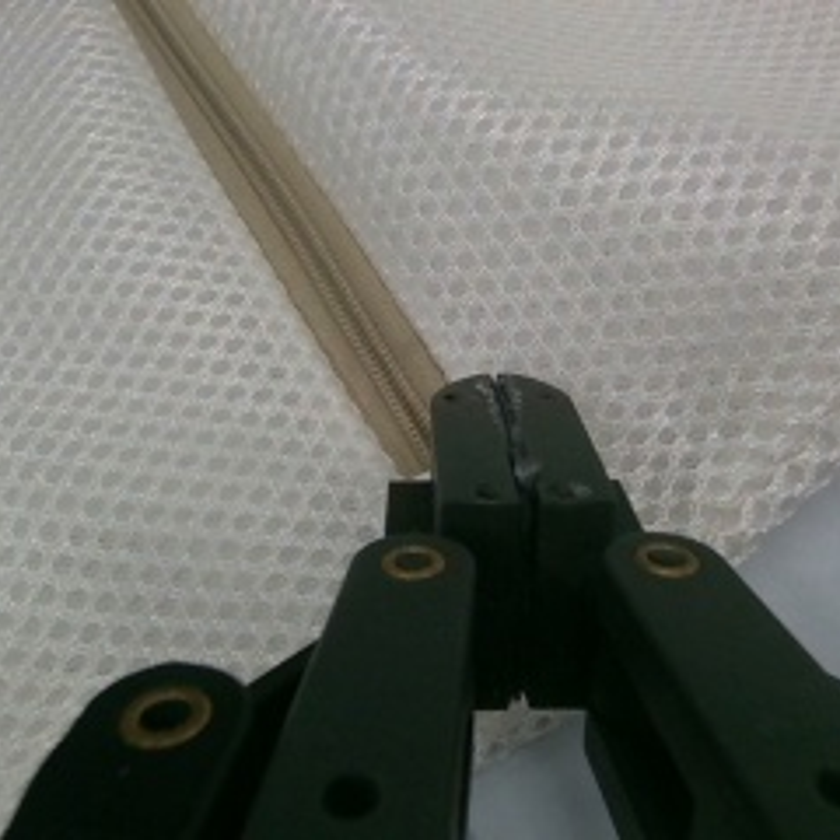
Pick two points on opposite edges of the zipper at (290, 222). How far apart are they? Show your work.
Real span: about 1.4 cm
Edge pixels: (258, 243), (326, 200)
Span in the image = sqrt((326 - 258)^2 + (243 - 200)^2) = 80 px
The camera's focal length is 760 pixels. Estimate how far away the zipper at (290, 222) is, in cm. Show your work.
Distance from the camera = focal length * real span / span in the image = 760 * 1.4 / 80 = 13.3 cm
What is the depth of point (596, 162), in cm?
11.1
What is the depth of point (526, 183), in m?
0.114
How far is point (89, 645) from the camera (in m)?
0.098
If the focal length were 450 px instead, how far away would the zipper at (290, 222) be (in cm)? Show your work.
Distance from the camera = focal length * real span / span in the image = 450 * 1.4 / 80 = 7.9 cm
